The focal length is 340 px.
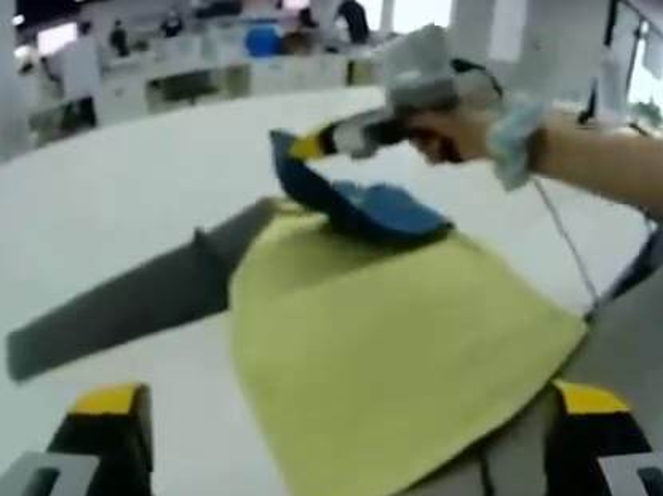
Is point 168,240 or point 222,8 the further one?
point 222,8

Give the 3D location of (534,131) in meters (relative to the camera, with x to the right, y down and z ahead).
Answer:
(0.169, -0.098, 0.236)

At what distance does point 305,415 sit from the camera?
0.260m

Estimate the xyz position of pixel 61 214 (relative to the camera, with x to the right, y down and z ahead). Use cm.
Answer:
(-51.4, -6.2, 49.3)

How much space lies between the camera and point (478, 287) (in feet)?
1.285

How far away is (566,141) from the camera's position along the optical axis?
0.733 ft

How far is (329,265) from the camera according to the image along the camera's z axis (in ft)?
1.365

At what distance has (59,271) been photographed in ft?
1.234

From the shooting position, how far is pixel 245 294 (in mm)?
366

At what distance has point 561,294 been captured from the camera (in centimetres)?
38.2

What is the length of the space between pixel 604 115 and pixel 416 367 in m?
0.996

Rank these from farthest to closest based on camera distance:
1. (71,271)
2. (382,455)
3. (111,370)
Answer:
(71,271)
(111,370)
(382,455)

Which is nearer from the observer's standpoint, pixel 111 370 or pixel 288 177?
pixel 111 370

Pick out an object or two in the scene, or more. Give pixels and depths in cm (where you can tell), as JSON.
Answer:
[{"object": "white table", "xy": [29, 240]}, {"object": "blue sleeve", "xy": [373, 203], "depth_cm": 53.5}, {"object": "yellow shirt", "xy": [381, 335], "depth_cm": 33.3}]

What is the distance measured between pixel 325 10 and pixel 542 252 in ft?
22.709

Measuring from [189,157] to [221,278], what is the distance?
41.3cm

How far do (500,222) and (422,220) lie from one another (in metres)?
0.149

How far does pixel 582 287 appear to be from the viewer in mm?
392
